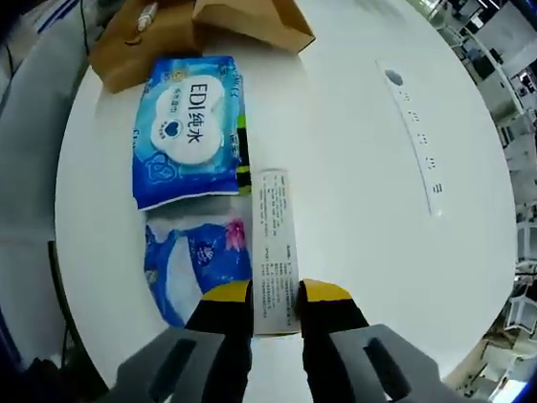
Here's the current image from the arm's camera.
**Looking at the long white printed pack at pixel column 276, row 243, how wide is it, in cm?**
3

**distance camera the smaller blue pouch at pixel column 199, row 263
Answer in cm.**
14

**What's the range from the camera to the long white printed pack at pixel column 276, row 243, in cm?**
13

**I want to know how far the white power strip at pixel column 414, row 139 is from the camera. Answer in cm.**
26

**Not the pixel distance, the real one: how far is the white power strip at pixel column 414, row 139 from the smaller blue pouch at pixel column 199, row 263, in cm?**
33

